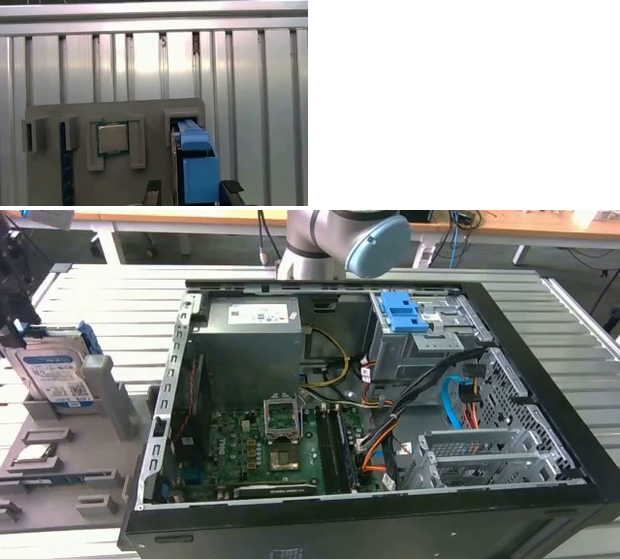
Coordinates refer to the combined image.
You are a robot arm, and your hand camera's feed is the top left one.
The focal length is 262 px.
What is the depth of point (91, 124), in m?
0.29
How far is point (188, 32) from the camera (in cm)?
31.5
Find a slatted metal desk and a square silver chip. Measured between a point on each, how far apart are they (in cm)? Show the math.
Slatted metal desk: at (295, 128), depth ~ 31.8 cm
Square silver chip: at (112, 139), depth ~ 29.0 cm
Offset in the image plane ~ 21.7 cm
Depth offset = 31.8 - 29.0 = 2.8 cm
Straight-line distance = sqrt(offset in the image plane**2 + depth offset**2) = sqrt(21.7**2 + 2.8**2) = 21.9 cm
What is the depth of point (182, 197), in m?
0.15
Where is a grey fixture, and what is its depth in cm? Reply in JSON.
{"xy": [46, 111], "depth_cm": 29.8}
